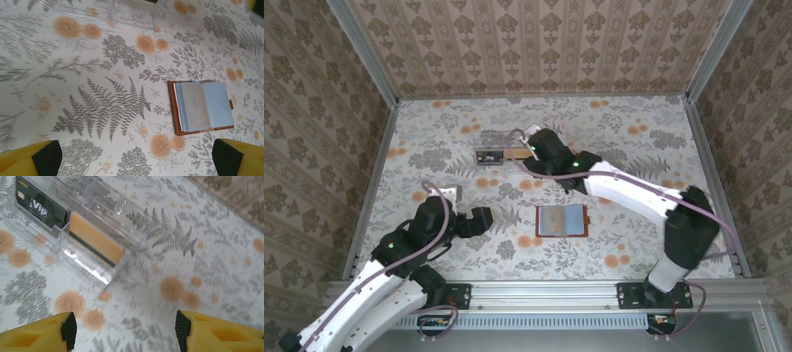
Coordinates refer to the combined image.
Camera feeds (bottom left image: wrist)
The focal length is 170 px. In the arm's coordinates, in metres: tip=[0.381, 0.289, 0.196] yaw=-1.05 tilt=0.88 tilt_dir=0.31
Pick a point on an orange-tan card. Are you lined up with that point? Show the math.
Orange-tan card: pixel (97, 238)
Going straight down, the gripper lands at: (95, 327)
Gap right in the picture ≈ -0.010 m
Gap up in the picture ≈ 0.109 m
Picture right, in the arm's axes = (cos(yaw), sin(yaw)) = (cos(-1.05), sin(-1.05)) = (0.498, -0.867)
Picture up, in the arm's axes = (-sin(yaw), cos(yaw)) = (0.867, 0.498)
Move = gap right · picture right + gap up · picture up = -0.010 · (0.498, -0.867) + 0.109 · (0.867, 0.498) = (0.090, 0.063) m
Goal = tip + move = (0.381, 0.289) + (0.090, 0.063) = (0.471, 0.352) m
Length of the move = √(0.090² + 0.063²) = 0.110 m
Lined up (within 0.02 m)? 0.110 ≥ 0.02, so no
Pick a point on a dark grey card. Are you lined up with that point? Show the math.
Dark grey card: pixel (39, 207)
Going straight down, the gripper lands at: (95, 327)
Gap right in the picture ≈ -0.093 m
Gap up in the picture ≈ 0.156 m
Picture right, in the arm's axes = (cos(yaw), sin(yaw)) = (cos(-1.05), sin(-1.05)) = (0.498, -0.867)
Picture up, in the arm's axes = (-sin(yaw), cos(yaw)) = (0.867, 0.498)
Move = gap right · picture right + gap up · picture up = -0.093 · (0.498, -0.867) + 0.156 · (0.867, 0.498) = (0.089, 0.158) m
Goal = tip + move = (0.381, 0.289) + (0.089, 0.158) = (0.470, 0.447) m
Length of the move = √(0.089² + 0.158²) = 0.181 m
Lined up (within 0.02 m)? 0.181 ≥ 0.02, so no
